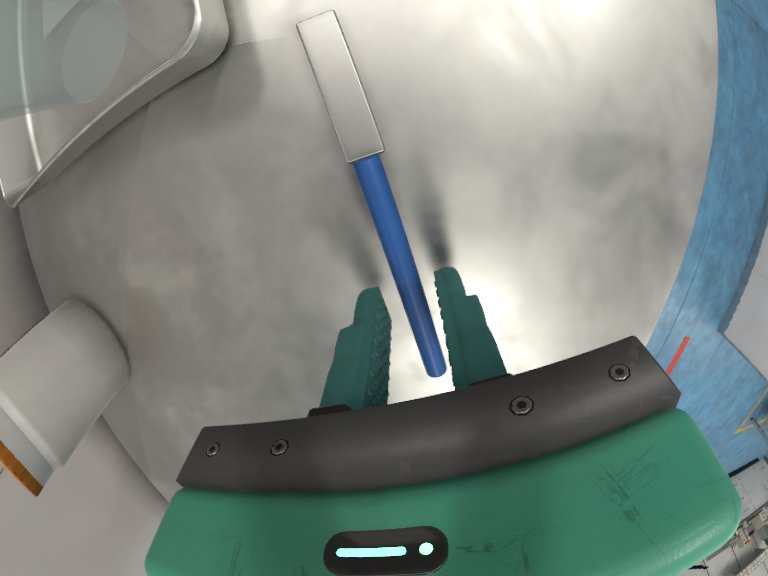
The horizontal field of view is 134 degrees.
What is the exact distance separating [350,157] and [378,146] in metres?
0.013

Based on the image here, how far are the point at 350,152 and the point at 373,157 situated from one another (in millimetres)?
13

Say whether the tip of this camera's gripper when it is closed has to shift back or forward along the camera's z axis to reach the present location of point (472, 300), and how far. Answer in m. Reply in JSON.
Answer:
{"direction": "back", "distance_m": 0.039}

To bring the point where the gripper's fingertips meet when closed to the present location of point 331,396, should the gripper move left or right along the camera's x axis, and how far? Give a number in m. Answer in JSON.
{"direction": "left", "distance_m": 0.028}

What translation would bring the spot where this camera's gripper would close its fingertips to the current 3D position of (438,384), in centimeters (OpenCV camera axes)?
(2.1, 5.5, 4.3)

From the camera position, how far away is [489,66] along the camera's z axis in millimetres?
113

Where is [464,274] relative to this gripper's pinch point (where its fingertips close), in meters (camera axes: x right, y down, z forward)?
(0.027, -0.011, 0.008)

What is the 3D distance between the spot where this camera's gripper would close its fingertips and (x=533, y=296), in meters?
0.068

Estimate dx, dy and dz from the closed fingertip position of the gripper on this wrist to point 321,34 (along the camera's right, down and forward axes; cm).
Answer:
(-3.9, -11.0, -4.5)

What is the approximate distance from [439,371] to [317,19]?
0.600 ft

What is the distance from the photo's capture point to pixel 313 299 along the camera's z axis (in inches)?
6.71

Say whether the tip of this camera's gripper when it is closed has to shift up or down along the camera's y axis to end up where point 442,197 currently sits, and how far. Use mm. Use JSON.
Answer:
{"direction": "up", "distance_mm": 45}

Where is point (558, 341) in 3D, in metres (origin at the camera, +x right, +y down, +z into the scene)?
(0.105, 0.032, 0.177)

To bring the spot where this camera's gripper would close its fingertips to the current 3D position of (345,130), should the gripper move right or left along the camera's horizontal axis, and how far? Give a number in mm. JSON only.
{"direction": "left", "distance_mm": 29}

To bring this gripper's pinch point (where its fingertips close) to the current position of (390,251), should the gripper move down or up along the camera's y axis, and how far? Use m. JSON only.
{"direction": "up", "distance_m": 0.020}

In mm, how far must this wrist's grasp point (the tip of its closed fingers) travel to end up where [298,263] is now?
59

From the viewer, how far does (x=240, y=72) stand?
11.7cm

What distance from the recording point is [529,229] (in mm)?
147

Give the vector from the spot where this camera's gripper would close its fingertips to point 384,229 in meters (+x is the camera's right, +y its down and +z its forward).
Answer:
(-0.013, -0.029, -0.013)

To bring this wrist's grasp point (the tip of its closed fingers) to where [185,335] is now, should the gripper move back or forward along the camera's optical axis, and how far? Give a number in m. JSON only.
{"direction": "forward", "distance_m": 0.036}
